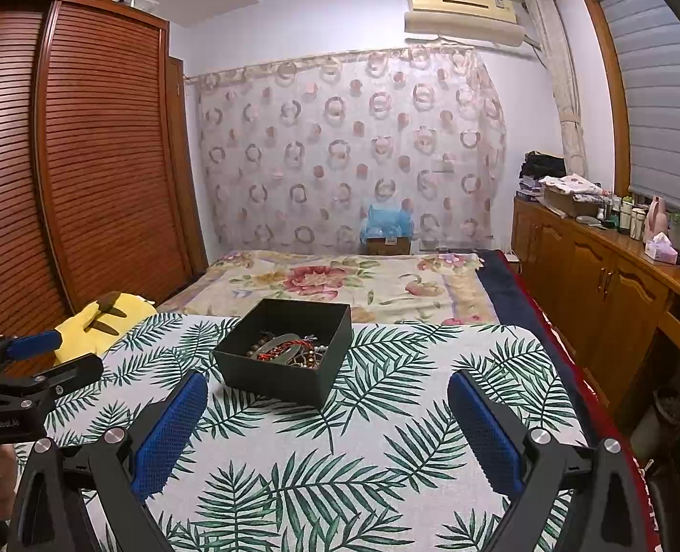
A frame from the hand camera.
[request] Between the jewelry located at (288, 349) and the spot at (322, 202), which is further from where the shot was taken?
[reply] spot at (322, 202)
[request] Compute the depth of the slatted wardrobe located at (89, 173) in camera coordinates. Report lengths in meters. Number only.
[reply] 0.719
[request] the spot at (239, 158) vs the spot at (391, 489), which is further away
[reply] spot at (239, 158)
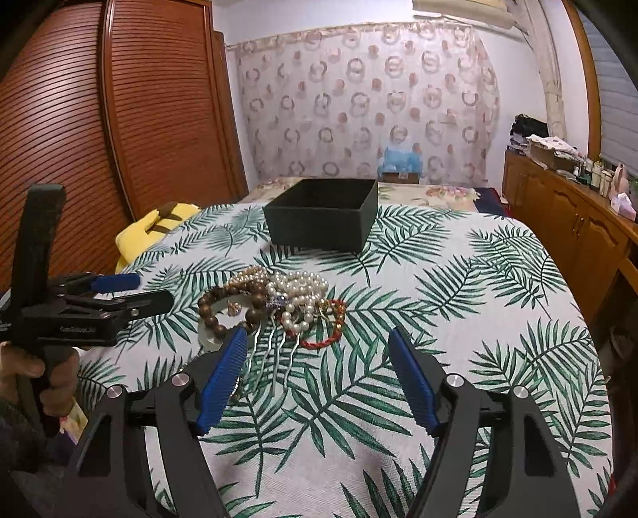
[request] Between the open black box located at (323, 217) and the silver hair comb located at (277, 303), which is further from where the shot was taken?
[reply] open black box
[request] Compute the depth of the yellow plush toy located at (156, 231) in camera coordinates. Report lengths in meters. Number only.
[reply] 0.656
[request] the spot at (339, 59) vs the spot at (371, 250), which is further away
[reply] spot at (339, 59)
